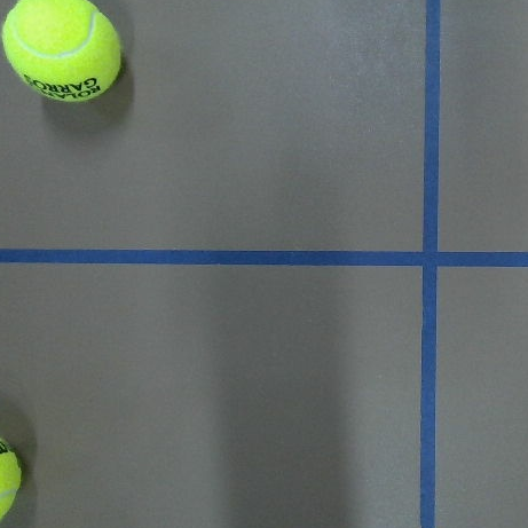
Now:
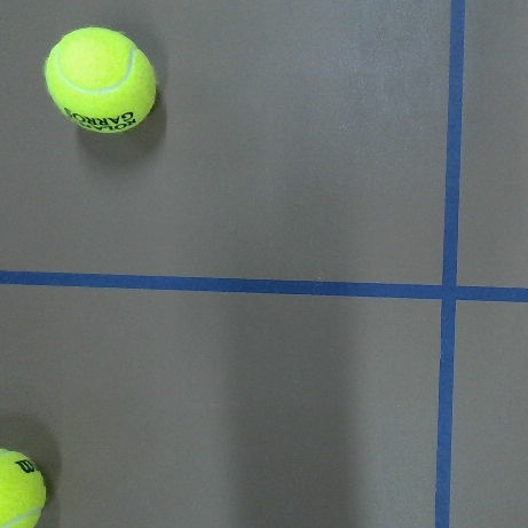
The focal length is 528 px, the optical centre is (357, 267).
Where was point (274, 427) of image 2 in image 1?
[254, 402]
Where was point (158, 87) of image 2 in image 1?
[124, 54]
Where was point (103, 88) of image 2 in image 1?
[63, 52]
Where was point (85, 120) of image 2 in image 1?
[46, 88]
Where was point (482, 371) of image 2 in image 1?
[466, 339]
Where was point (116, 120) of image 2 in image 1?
[78, 87]
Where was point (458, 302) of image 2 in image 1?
[439, 269]
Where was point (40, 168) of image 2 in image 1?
[5, 142]
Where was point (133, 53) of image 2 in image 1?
[94, 15]
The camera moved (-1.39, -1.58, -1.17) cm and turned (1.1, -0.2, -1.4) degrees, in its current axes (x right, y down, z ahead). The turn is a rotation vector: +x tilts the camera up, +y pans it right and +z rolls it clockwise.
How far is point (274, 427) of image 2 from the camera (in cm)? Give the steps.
Same point in image 1: (254, 402)
Lens distortion: small
Without the rotation = (254, 402) rotated by (-1.1, 0.2, 1.4) degrees = (252, 410)
Parallax in x = 252 - 274 = -22 px
Pixels from centre = 252 - 357 = -105 px
Depth = (focal length * move right - pixels from centre * move ahead) / parallax = (528 * (-1.39) - (-105) * (-1.17)) / (-22) = (-733.92 - 122.85) / (-22) = -856.77 / (-22) = 38.9 cm
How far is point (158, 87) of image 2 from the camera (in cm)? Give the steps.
Same point in image 1: (124, 54)
Lens distortion: small
Without the rotation = (124, 54) rotated by (-1.1, 0.2, 1.4) degrees = (133, 60)
Parallax in y = 60 - 87 = -27 px
Pixels from centre = 60 - 267 = -207 px
Depth = (focal length * move down - pixels from centre * move ahead) / parallax = (528 * (-1.58) - (-207) * (-1.17)) / (-27) = (-834.24 - 242.19) / (-27) = -1076.43 / (-27) = 39.9 cm
